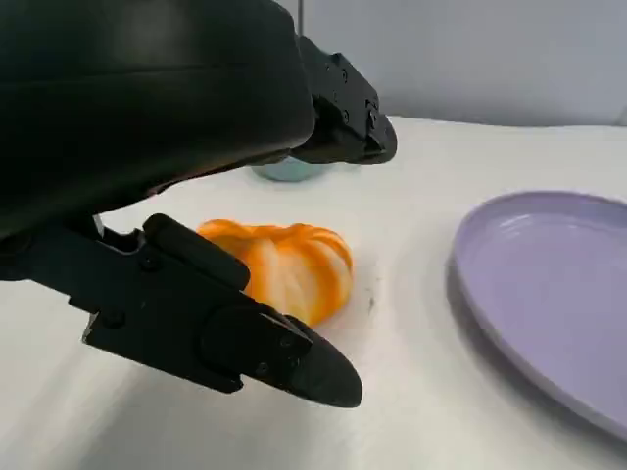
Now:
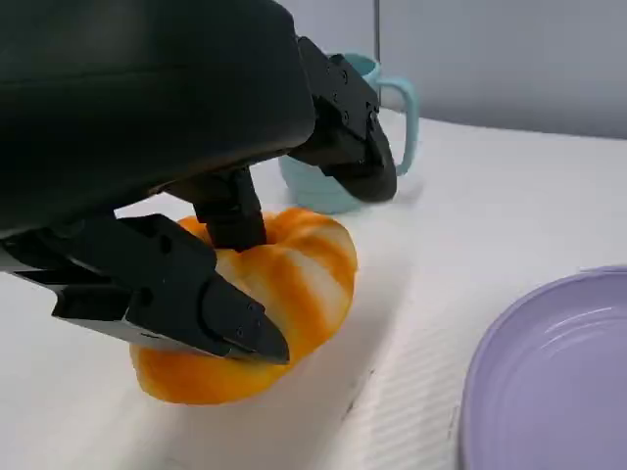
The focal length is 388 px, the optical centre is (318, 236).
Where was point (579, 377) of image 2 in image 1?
[514, 261]
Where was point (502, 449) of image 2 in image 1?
[485, 308]
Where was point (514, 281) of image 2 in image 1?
[454, 212]
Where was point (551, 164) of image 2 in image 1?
[450, 134]
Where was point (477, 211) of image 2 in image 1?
[412, 169]
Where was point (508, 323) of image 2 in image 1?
[468, 231]
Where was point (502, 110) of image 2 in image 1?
[405, 95]
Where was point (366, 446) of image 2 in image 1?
[398, 327]
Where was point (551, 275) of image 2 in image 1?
[475, 206]
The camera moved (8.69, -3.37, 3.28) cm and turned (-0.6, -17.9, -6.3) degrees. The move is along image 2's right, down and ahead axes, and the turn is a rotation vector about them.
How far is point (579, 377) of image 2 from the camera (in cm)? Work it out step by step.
In image 1: (514, 261)
Lens distortion: small
Without the rotation = (514, 261) rotated by (0.6, 17.9, 6.3) degrees = (696, 297)
Disparity in x = 696 − 579 = 117 px
Pixels from centre = 696 − 318 = 378 px
Depth = (focal length × move right − pixels from centre × move ahead) / disparity = (388 × 8.69 − 378 × 3.28) / 117 = (3371.72 − 1239.84) / 117 = 2131.88 / 117 = 18.2 cm
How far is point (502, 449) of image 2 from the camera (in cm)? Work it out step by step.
In image 1: (485, 308)
Lens distortion: small
Without the rotation = (485, 308) rotated by (0.6, 17.9, 6.3) degrees = (645, 348)
Disparity in x = 645 − 502 = 143 px
Pixels from centre = 645 − 318 = 327 px
Depth = (focal length × move right − pixels from centre × move ahead) / disparity = (388 × 8.69 − 327 × 3.28) / 143 = (3371.72 − 1072.56) / 143 = 2299.16 / 143 = 16.1 cm
